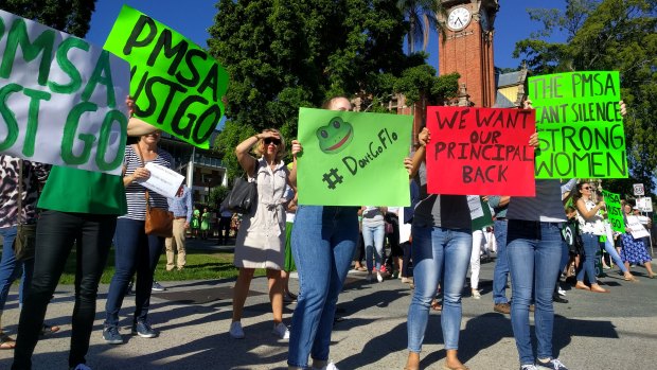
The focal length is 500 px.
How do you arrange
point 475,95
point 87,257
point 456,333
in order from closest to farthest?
point 87,257 → point 456,333 → point 475,95

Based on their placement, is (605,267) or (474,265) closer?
(474,265)

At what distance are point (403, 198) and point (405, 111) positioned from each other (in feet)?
130

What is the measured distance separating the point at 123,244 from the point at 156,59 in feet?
5.82

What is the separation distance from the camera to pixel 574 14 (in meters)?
32.4

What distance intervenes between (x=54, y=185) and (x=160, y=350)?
1824 millimetres

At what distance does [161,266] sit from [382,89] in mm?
19093

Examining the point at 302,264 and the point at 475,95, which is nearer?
the point at 302,264

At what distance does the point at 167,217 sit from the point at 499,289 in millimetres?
4594

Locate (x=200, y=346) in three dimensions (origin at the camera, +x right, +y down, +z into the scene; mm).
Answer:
(-1153, 1454, 4480)

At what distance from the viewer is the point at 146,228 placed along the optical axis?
4727mm

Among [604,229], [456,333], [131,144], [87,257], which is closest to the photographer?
[87,257]

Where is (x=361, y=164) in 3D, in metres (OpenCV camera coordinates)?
(0.24, -0.15, 3.63)

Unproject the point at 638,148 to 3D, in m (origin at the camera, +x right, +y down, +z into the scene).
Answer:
(17.63, -2.05, 28.23)

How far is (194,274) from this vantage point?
33.2 feet

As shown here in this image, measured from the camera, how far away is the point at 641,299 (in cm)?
834

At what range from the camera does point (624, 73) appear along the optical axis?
29.0 meters

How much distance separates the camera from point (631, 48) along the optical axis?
28719 mm

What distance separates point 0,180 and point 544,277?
4698mm

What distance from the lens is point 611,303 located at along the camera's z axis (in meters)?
7.72

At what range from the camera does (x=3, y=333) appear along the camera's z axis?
4324 mm

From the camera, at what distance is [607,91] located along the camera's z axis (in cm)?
439

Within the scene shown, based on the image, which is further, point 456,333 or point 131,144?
point 131,144
